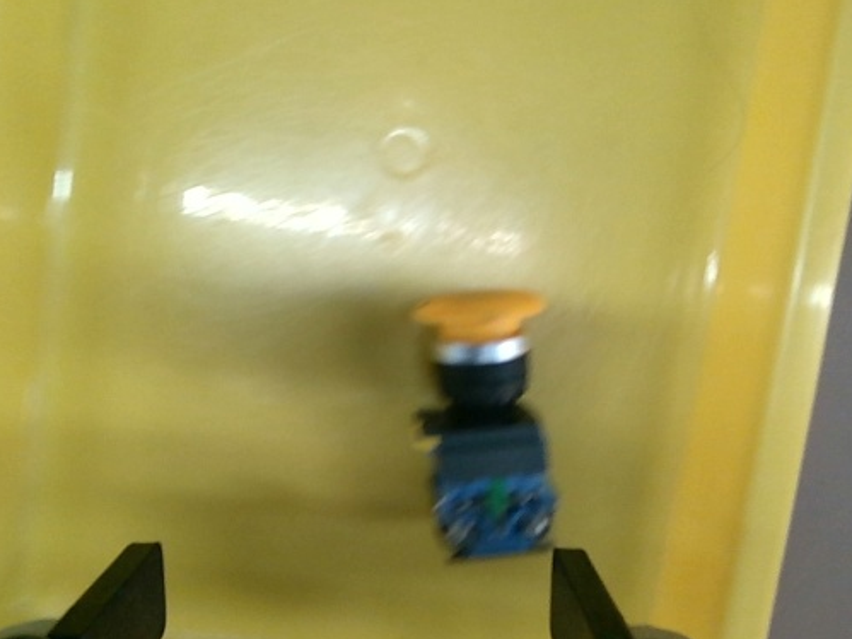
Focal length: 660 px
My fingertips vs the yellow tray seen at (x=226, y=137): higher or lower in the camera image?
lower
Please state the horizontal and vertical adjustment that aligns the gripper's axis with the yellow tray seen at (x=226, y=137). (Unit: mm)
left by 46 mm, up by 113 mm
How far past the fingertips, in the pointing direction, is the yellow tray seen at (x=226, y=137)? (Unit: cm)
6 cm
